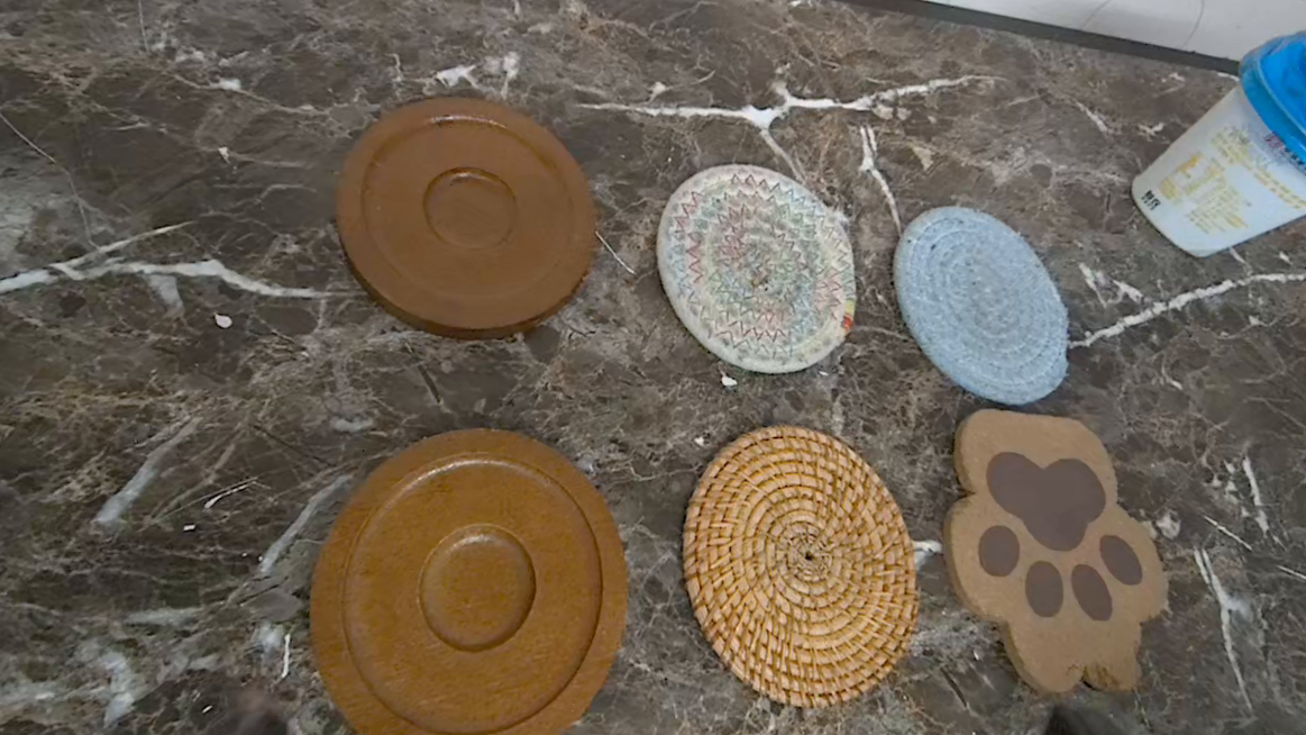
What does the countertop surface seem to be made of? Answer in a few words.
Dark marble or similar stone
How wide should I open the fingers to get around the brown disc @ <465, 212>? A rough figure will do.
Probably around 108 millimeters.
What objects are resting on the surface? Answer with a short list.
Six coasters or mats and a lidded tub
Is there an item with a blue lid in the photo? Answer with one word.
Yes
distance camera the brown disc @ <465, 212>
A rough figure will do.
I'd say 332 millimeters.
